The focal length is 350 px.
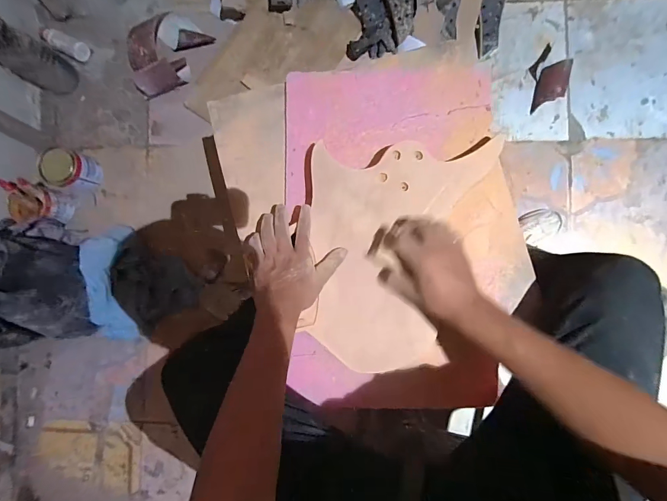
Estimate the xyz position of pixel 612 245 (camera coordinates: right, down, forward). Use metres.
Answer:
(0.743, -0.014, 0.923)

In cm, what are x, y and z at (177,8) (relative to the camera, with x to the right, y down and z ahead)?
(-46.5, -72.0, 102.7)

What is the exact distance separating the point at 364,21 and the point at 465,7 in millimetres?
268

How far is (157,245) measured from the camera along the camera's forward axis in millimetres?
987

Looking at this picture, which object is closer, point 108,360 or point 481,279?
point 481,279

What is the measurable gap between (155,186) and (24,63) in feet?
1.366

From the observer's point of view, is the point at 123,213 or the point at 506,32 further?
the point at 123,213

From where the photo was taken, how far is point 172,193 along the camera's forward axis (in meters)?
1.059

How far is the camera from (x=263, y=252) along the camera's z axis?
1.702 feet

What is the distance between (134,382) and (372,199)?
3.030 feet

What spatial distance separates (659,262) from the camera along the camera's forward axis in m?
0.914

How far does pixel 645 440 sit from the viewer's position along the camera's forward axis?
0.287 metres

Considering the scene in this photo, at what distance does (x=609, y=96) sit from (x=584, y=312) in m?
0.804

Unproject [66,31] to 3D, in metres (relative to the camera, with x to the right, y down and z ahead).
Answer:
(-0.807, -0.661, 1.045)

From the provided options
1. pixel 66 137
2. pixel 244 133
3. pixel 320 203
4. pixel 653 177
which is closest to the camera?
pixel 320 203

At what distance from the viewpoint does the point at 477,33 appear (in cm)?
92.9

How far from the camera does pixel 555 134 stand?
945 mm

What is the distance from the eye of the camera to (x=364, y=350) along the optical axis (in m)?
0.514

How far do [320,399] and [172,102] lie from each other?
919 mm

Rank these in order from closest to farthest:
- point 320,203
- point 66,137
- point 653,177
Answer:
1. point 320,203
2. point 653,177
3. point 66,137

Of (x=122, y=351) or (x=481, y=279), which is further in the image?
(x=122, y=351)

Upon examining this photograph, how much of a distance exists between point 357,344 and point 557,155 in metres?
0.802

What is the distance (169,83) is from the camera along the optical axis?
38.47 inches
